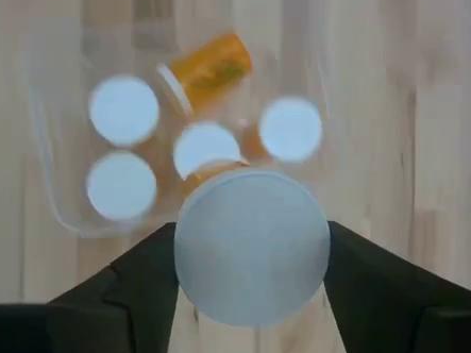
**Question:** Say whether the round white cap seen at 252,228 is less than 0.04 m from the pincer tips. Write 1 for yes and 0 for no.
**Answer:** 1

